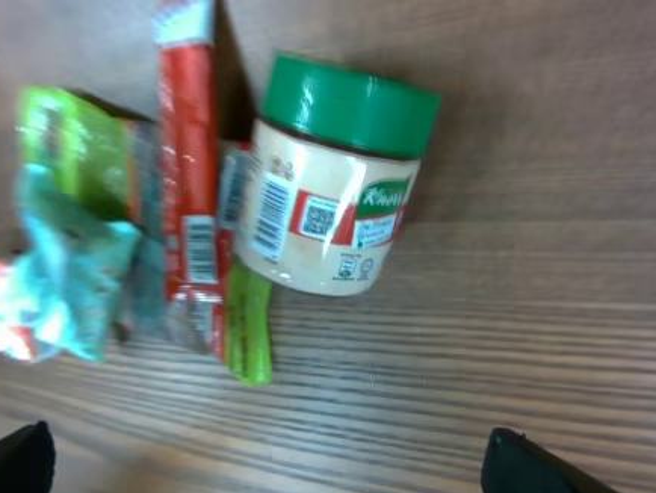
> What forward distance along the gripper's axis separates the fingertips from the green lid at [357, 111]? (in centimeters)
10.0 cm from the fingertips.
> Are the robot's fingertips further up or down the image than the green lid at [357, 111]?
The robot's fingertips are further down in the image.
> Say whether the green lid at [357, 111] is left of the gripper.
nope
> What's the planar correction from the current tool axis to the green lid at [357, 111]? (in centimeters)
You'd move 3.0 cm to the right and 5.2 cm up.
